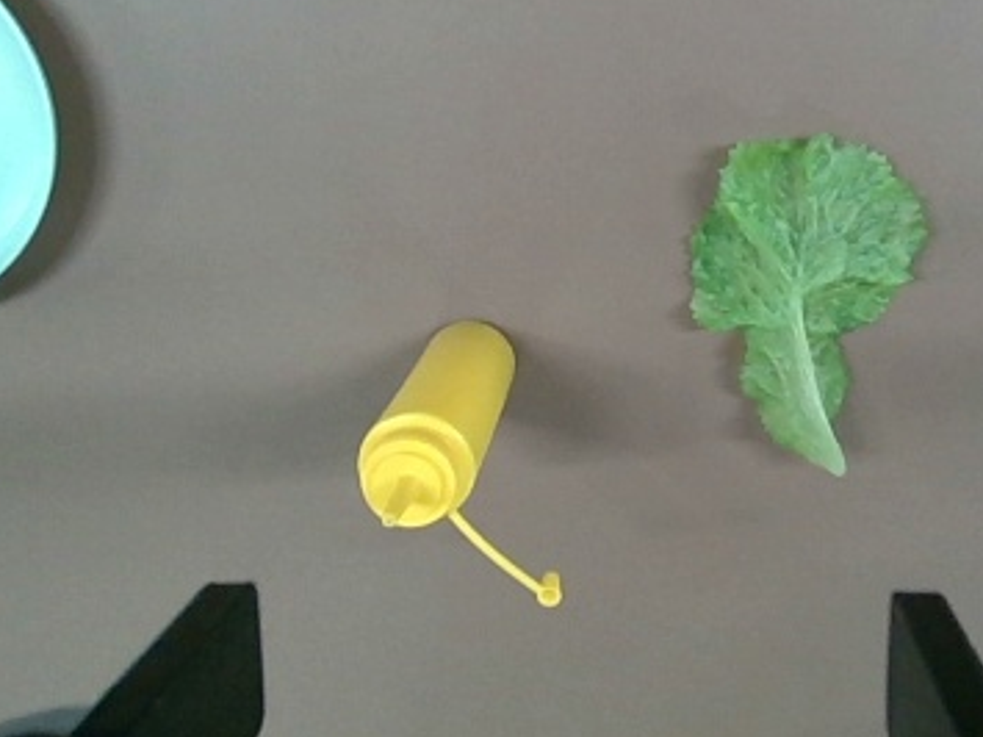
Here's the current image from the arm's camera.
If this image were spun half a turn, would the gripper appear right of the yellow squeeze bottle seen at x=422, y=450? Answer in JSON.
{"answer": "no"}

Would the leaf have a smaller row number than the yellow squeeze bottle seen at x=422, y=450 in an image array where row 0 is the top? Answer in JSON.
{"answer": "yes"}

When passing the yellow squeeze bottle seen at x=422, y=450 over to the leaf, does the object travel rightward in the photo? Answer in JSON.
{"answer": "yes"}

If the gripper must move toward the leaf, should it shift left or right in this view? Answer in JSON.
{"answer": "right"}

